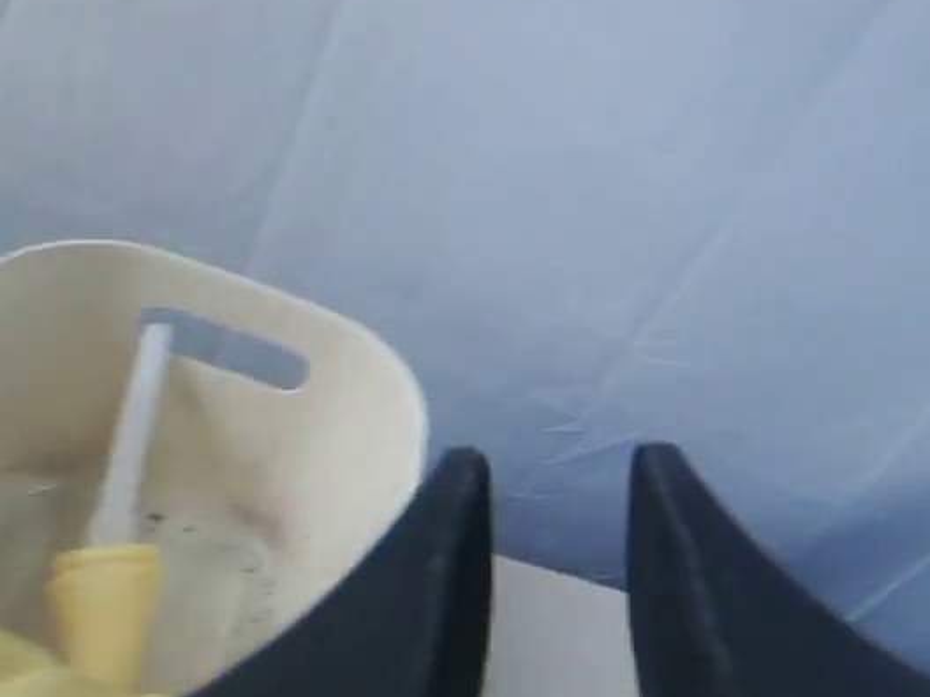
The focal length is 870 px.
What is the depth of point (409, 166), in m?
0.485
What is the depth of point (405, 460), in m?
0.336
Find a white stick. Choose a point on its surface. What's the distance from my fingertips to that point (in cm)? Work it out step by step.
Where the fingertips would meet: pixel (556, 507), depth ~ 12.0 cm
White stick: pixel (115, 516), depth ~ 32.8 cm
Forward = object depth - fingertip depth = 32.8 - 12.0 = 20.8 cm
Right of the fingertips ~ -16.6 cm
Down from the fingertips ~ 5.8 cm
Total distance = sqrt(forward**2 + right**2 + down**2) = sqrt(20.8**2 + (-16.6)**2 + 5.8**2) = 27.2 cm
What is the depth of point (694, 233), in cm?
50.0
